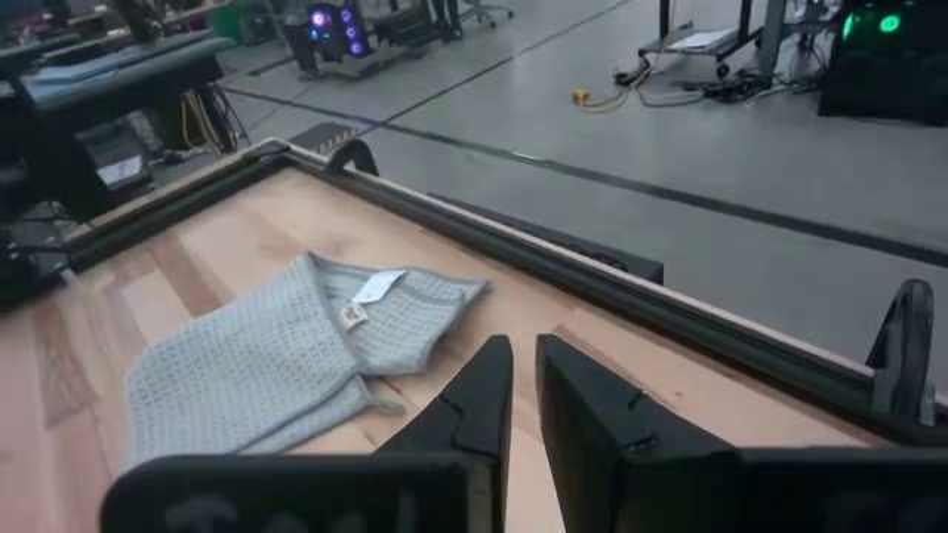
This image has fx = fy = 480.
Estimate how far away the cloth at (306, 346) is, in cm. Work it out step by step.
Physical span ≈ 27.7 cm
Endpoints: (129, 423), (463, 280)
Span in the image = √((463 − 129)² + (423 − 280)²) = 363 px
Distance = focal length × physical span ÷ span in the image = 480 × 27.7 ÷ 363 = 36.6 cm
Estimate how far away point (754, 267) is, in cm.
155.5
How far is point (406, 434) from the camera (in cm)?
6.3
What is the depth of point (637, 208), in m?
1.98
